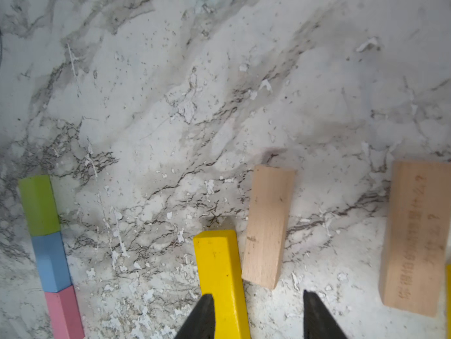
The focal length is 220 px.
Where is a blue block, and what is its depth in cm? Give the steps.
Location: (51, 261)
Endpoints: (45, 235), (57, 292)
Apparent span = √((57 - 45)² + (292 - 235)²) = 58 px
Actual span ≈ 6.0 cm
Depth = focal length · actual span / apparent span = 220 · 6.0 / 58 = 22.8 cm
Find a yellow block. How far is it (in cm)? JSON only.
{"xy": [216, 246], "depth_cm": 15.6}
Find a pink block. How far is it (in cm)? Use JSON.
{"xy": [68, 332], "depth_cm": 24.2}
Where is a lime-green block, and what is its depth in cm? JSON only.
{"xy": [34, 186], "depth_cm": 22.9}
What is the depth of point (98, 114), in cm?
20.3
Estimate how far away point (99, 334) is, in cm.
24.5
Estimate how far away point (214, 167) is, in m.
0.17
